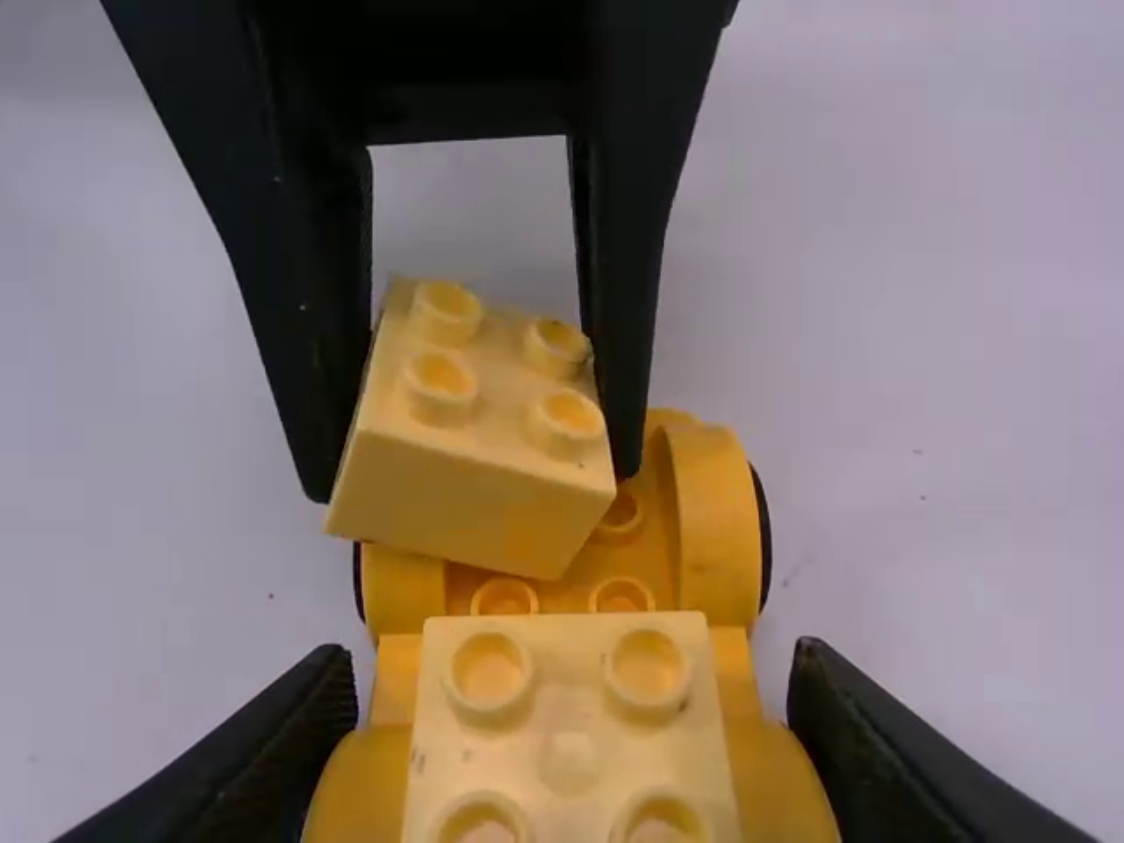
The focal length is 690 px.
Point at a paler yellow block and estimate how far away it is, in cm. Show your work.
Pixel: (478, 464)
Edge pixels: (361, 400), (612, 467)
Apparent span = sqrt((612 - 361)^2 + (467 - 400)^2) = 260 px
True span: about 3.1 cm
Distance = focal length * true span / apparent span = 690 * 3.1 / 260 = 8.2 cm
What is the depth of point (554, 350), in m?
0.094
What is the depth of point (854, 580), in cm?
12.2
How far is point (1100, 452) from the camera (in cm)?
14.1
